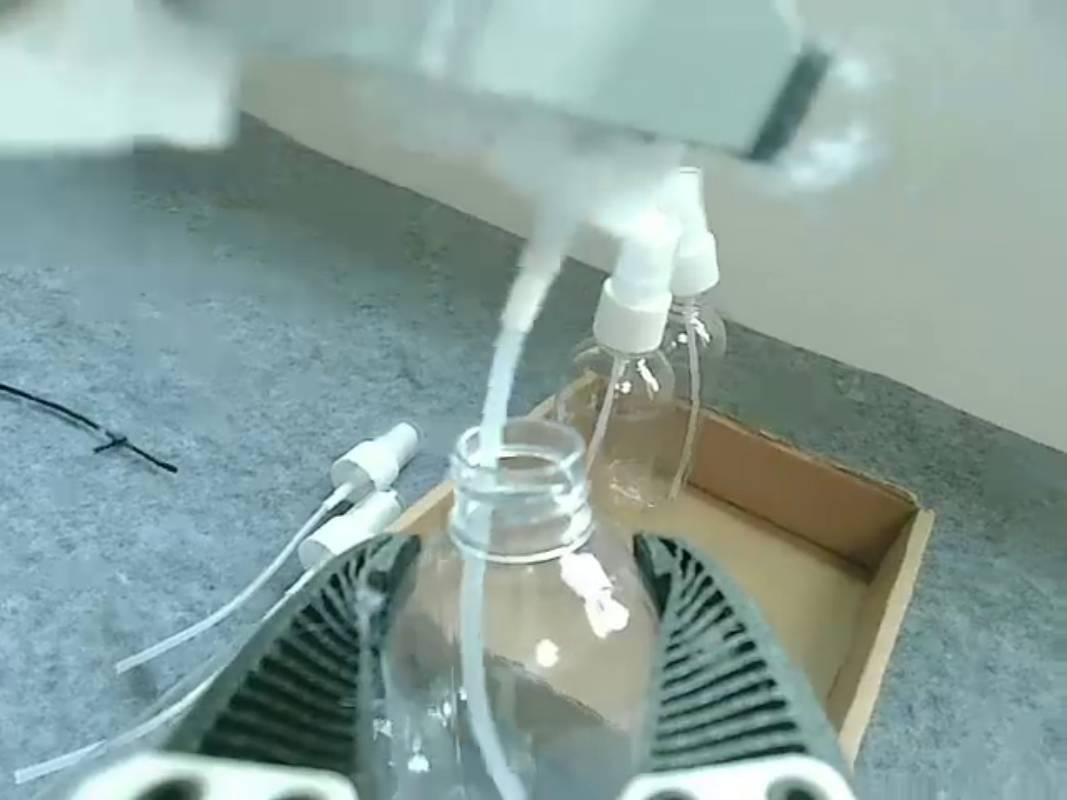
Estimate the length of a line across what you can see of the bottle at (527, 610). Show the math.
True size ≈ 3.6 cm
Edges: (397, 610), (652, 610)
Size in the image = 652 − 397 = 255 px
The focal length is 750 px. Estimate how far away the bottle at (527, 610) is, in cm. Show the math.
Depth = focal length × true size / size in the image = 750 × 3.6 / 255 = 10.6 cm
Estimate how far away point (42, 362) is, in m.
0.357
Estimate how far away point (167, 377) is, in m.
0.360
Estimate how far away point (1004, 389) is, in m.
0.409
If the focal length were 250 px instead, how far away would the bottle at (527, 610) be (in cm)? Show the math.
Depth = focal length × true size / size in the image = 250 × 3.6 / 255 = 3.5 cm
